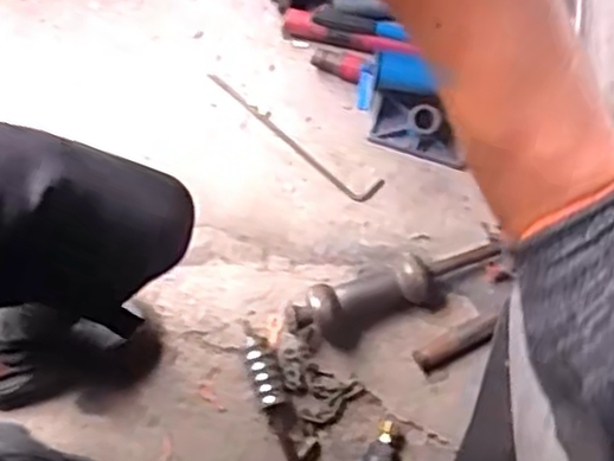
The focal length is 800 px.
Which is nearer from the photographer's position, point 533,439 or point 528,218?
point 528,218

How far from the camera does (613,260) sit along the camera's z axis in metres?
0.32

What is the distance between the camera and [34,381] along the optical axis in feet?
3.98

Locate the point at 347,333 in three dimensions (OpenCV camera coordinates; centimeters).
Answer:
(6.2, 15.6, 122.6)

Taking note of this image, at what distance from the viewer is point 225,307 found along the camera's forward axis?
4.135 feet

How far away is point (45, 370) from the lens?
121.7 centimetres

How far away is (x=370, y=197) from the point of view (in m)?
1.30

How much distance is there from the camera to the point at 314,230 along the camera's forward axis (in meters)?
1.30

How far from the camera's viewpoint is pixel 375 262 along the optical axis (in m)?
1.27

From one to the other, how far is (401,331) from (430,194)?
223 millimetres

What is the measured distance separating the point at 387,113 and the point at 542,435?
3.143 feet

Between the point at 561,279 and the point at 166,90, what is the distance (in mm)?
1135

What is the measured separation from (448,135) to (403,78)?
0.12 metres

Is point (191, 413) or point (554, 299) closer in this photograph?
point (554, 299)

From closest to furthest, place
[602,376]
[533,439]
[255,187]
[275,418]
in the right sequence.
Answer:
[602,376] → [533,439] → [275,418] → [255,187]

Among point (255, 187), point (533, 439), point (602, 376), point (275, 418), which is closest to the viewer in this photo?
point (602, 376)

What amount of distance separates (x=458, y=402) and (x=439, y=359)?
6.7cm

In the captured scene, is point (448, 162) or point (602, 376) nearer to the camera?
point (602, 376)

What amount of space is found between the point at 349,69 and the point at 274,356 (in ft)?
1.63

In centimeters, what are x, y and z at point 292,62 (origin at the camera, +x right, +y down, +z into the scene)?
(-2.6, -29.1, 137.6)

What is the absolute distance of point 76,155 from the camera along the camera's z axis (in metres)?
0.77

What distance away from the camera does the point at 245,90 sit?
1.36 m

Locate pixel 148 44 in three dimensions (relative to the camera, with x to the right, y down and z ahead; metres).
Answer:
(-0.282, -0.332, 1.420)
